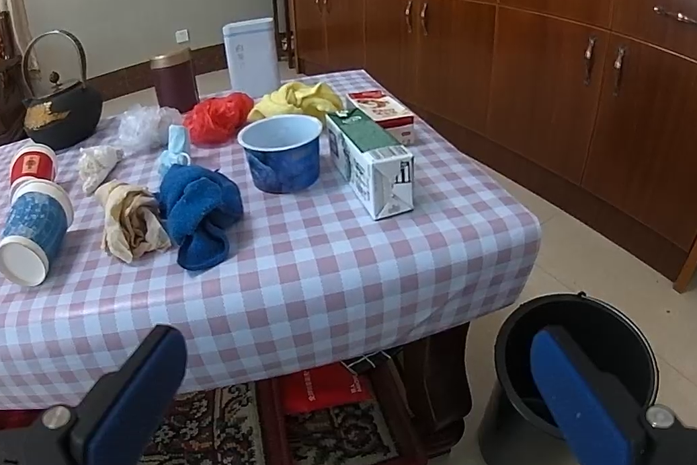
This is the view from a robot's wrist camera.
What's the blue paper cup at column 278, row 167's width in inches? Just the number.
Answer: 2.7
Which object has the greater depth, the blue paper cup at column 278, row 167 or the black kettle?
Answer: black kettle
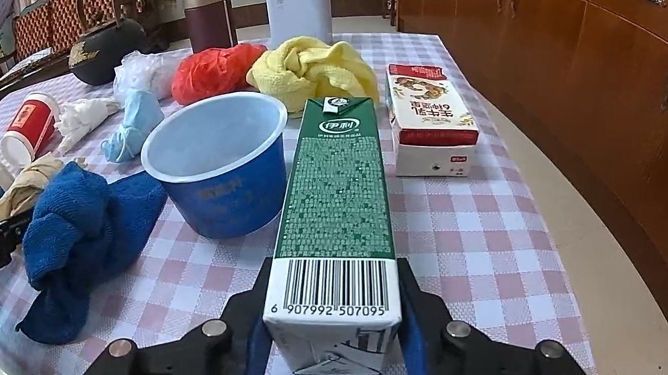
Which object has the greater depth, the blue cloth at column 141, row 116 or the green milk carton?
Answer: blue cloth
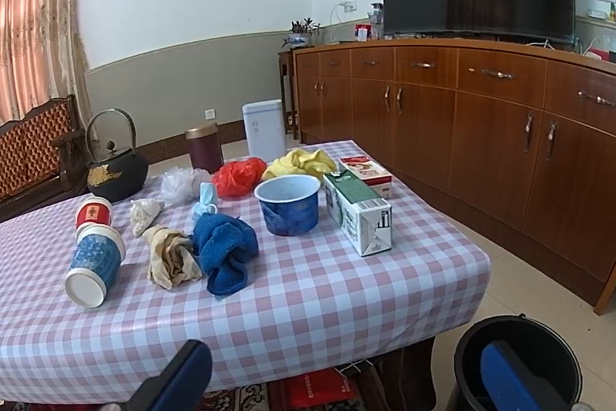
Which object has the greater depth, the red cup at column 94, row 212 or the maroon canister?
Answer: maroon canister
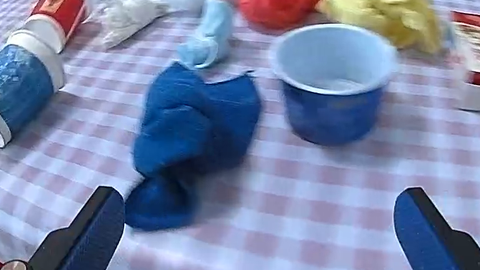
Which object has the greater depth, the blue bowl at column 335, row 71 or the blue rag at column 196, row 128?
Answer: blue bowl
